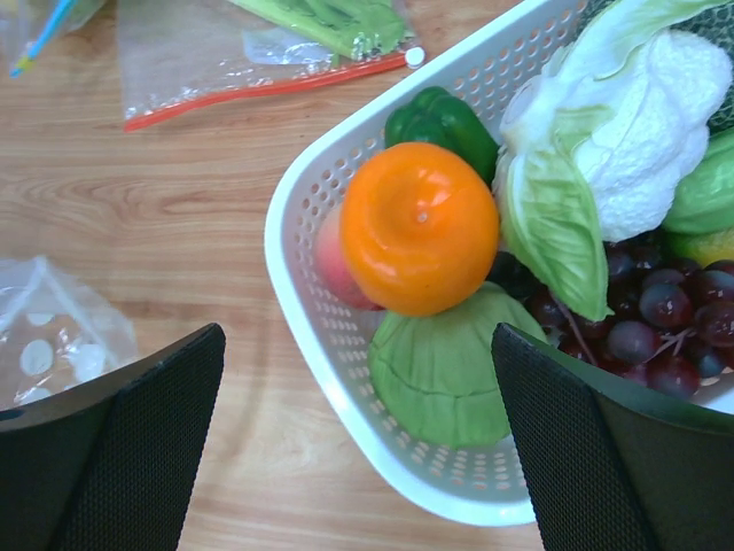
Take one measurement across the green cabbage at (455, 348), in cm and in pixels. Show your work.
Actual size ≈ 8.5 cm
Edges: (419, 439), (480, 288)
Size in pixels = √((480 − 419)² + (439 − 288)²) = 163 px
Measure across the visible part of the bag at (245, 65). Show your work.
Actual size ≈ 25.4 cm
Edges: (119, 65), (404, 65)
Size in pixels = 404 − 119 = 285 px
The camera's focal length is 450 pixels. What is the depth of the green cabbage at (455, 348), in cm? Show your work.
Depth = focal length × actual size ÷ size in pixels = 450 × 8.5 ÷ 163 = 23.5 cm
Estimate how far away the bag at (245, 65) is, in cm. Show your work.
Depth = focal length × actual size ÷ size in pixels = 450 × 25.4 ÷ 285 = 40.1 cm
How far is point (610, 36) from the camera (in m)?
0.18
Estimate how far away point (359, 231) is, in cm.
20.7
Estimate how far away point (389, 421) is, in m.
0.25
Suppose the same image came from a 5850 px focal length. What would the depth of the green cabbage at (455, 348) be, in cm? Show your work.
Depth = focal length × actual size ÷ size in pixels = 5850 × 8.5 ÷ 163 = 305.1 cm
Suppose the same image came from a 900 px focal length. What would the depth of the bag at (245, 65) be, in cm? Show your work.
Depth = focal length × actual size ÷ size in pixels = 900 × 25.4 ÷ 285 = 80.2 cm
